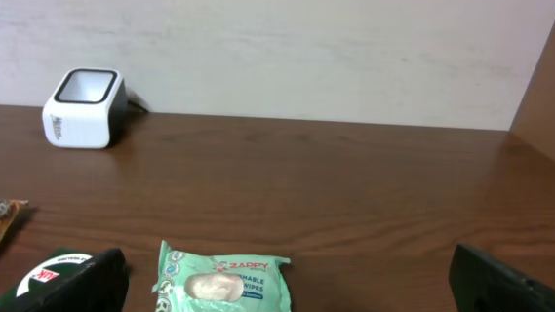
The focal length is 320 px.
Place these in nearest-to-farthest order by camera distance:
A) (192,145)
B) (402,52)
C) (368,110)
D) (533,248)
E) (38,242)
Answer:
(38,242) → (533,248) → (192,145) → (402,52) → (368,110)

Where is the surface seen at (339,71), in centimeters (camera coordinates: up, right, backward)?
(15.1, 11.2, -56.8)

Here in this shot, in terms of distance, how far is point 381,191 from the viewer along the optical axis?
0.423m

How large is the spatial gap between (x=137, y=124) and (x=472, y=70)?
1.999 feet

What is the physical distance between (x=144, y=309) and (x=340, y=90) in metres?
0.469

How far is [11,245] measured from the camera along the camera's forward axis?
30.4 cm

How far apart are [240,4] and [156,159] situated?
27.8cm

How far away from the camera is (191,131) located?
1.766 ft

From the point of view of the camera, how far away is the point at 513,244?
35.0 centimetres

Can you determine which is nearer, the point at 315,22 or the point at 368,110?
the point at 315,22

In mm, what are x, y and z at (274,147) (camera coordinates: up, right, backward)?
(13, -4, -510)

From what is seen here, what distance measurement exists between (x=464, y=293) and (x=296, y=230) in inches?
10.54

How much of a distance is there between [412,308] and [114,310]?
26.4 centimetres

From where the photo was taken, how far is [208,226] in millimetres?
344

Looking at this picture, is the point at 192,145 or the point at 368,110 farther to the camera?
the point at 368,110

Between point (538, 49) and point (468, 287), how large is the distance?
0.672 metres

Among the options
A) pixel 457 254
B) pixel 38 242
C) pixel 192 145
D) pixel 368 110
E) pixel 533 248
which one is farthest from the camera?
pixel 368 110

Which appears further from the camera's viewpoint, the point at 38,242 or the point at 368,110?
the point at 368,110

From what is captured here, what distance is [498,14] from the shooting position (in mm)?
528

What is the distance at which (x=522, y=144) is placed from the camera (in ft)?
1.922

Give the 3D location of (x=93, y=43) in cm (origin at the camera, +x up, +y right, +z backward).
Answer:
(18.7, -30.6, -53.1)

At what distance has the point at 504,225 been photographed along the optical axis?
37.7 centimetres

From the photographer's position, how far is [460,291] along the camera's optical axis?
8.8 centimetres
